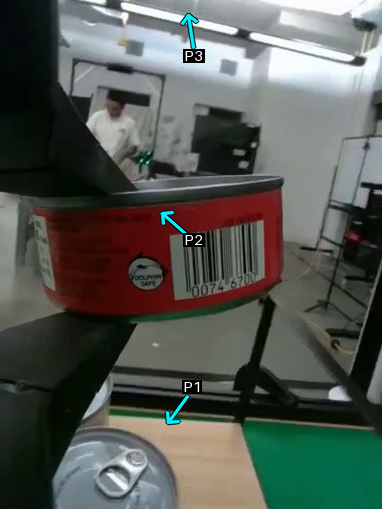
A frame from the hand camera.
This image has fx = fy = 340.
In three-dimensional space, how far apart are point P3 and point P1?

404.2 cm.

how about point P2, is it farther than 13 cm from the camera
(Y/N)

N.

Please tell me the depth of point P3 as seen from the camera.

337.8 cm.

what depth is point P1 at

32.6 cm.

